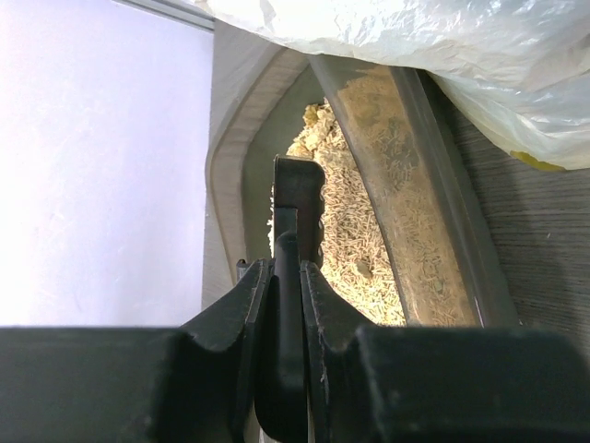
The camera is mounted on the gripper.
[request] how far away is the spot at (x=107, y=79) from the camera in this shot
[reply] 68.9 cm.
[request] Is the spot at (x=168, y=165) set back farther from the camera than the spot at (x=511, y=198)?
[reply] Yes.
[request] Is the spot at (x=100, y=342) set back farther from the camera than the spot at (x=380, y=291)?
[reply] No.
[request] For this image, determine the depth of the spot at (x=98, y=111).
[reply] 68.2 cm.
